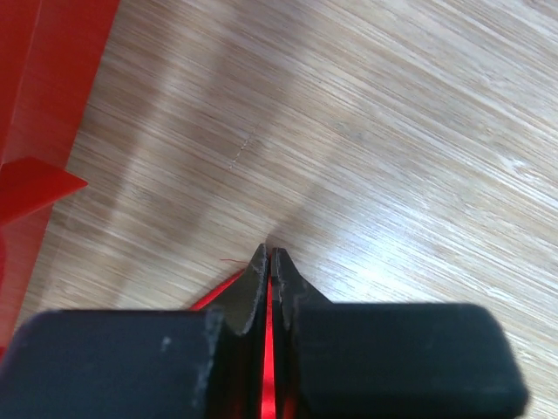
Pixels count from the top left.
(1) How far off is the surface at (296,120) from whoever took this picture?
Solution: 136 mm
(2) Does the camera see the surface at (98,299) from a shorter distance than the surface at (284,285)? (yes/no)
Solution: no
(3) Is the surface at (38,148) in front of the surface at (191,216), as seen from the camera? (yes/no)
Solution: yes
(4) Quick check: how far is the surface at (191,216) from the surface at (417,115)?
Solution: 102 mm
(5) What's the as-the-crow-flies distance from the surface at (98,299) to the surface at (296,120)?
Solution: 126 mm
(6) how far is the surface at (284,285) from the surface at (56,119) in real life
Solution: 98 mm
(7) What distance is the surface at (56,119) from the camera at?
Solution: 119 mm
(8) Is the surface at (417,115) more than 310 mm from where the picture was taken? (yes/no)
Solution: no
